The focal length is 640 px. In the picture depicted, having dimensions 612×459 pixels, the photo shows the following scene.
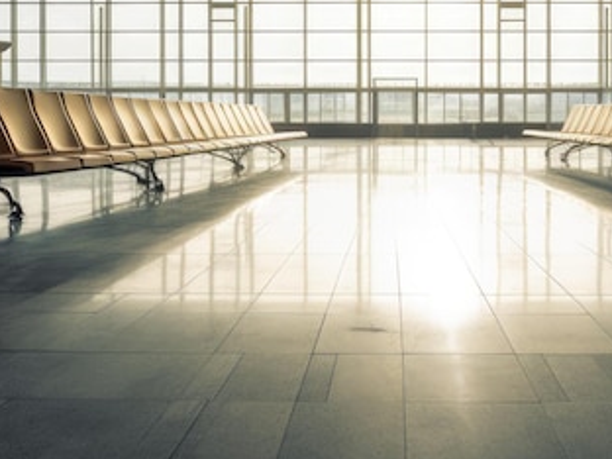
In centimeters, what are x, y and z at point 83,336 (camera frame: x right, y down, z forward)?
(-78, 37, 248)

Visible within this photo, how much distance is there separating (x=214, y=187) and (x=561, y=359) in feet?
19.9

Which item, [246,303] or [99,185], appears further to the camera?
[99,185]

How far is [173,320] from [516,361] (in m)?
1.32

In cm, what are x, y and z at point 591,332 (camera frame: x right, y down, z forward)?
(104, 38, 228)

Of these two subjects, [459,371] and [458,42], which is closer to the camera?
[459,371]

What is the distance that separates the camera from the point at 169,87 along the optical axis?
22868mm

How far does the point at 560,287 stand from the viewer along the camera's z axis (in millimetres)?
2895

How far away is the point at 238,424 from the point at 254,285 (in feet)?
4.63

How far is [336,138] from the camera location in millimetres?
23278

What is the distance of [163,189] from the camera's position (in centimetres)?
714

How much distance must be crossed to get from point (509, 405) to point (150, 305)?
164 cm

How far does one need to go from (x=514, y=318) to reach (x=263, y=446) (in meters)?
1.27

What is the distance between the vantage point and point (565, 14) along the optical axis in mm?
20686

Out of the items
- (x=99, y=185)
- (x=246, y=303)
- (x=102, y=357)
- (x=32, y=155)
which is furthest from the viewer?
(x=99, y=185)

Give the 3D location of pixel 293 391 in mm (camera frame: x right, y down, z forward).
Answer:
(-27, 453, 1900)

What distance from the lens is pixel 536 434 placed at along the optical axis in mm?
1579

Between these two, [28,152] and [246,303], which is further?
[28,152]

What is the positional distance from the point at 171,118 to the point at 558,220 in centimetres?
594

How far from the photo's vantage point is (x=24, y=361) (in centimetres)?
225

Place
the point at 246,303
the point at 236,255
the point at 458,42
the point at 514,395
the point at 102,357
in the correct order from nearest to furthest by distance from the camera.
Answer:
the point at 514,395
the point at 102,357
the point at 246,303
the point at 236,255
the point at 458,42

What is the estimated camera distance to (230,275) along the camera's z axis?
10.9ft

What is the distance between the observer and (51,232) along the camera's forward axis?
4.80 meters
